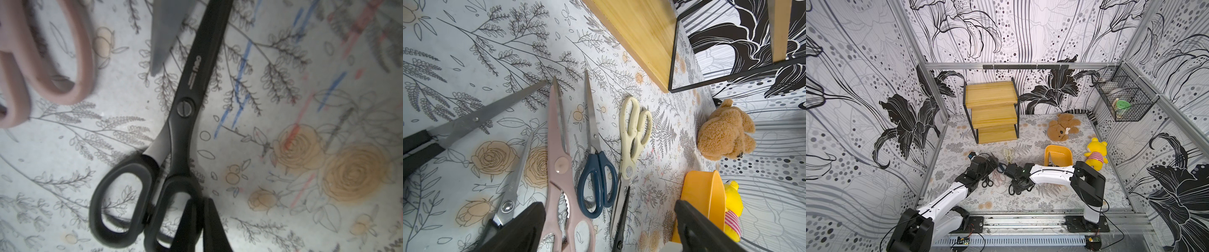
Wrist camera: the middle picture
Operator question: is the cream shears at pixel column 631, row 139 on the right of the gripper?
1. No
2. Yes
2

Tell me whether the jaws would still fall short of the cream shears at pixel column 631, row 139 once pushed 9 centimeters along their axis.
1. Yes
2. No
1

